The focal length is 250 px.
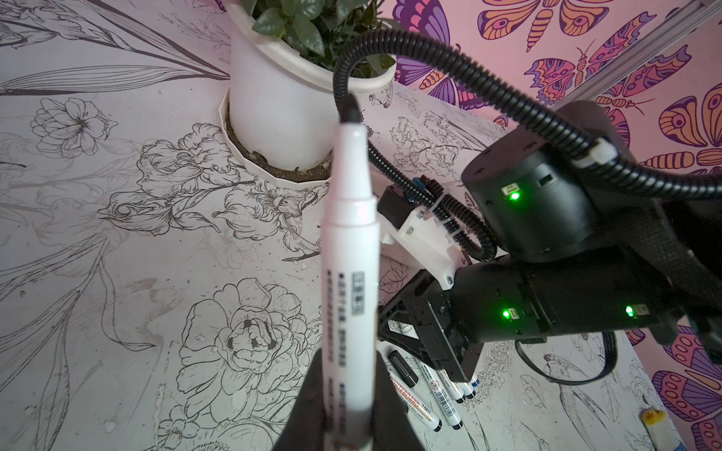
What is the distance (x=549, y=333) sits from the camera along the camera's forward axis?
0.537 ft

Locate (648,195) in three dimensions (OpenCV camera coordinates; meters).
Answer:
(0.135, -0.011, 0.113)

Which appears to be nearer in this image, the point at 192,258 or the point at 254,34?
the point at 254,34

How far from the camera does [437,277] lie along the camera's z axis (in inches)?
8.00

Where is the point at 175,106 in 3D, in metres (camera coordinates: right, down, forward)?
(-0.196, -0.121, 0.286)

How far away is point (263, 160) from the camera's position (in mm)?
295

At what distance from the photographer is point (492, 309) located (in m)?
0.179

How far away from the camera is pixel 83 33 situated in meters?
0.272

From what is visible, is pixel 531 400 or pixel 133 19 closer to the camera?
pixel 133 19

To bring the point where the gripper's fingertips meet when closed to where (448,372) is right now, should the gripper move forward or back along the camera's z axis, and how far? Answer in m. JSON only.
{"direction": "forward", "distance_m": 0.093}

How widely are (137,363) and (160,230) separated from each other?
3.97 inches

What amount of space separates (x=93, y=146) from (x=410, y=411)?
0.389 meters

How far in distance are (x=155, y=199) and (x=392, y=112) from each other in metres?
0.405

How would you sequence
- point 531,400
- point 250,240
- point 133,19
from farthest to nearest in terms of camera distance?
point 531,400, point 133,19, point 250,240

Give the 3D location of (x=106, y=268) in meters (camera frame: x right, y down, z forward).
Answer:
(-0.193, 0.036, 0.201)

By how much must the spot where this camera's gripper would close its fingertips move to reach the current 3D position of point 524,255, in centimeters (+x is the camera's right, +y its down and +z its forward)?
(10.9, -3.0, 6.2)

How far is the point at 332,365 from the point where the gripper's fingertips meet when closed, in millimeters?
41

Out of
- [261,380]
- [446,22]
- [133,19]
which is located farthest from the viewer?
[446,22]

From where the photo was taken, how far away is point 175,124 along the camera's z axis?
0.276m

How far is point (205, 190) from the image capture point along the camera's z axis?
261mm

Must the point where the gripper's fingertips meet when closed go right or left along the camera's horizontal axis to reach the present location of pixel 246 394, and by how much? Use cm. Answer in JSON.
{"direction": "left", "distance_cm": 8.4}

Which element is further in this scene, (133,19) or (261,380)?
(133,19)

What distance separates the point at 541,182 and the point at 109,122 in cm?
35.9

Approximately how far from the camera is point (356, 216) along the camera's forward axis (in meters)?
0.053

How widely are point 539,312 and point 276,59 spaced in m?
0.241

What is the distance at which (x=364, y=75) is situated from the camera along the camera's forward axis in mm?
220

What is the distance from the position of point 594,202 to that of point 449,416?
0.251 m
